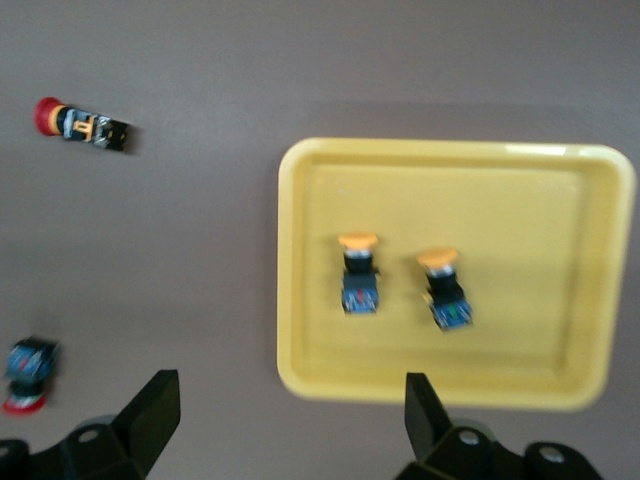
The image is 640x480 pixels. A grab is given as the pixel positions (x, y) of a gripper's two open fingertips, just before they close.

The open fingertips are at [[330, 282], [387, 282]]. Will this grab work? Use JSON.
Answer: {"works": true}

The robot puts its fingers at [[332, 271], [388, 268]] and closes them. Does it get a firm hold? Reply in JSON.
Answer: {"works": true}

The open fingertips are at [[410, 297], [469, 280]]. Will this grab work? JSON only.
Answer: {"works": true}

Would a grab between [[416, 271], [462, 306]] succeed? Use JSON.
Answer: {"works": false, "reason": "finger_hits_object"}

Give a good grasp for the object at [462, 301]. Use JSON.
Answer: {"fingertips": [[411, 293], [467, 279]]}

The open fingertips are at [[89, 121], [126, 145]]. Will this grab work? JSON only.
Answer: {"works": false, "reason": "finger_hits_object"}

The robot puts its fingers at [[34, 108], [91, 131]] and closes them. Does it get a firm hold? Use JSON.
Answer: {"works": false, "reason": "finger_hits_object"}

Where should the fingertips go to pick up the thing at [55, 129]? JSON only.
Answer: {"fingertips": [[85, 152], [92, 101]]}

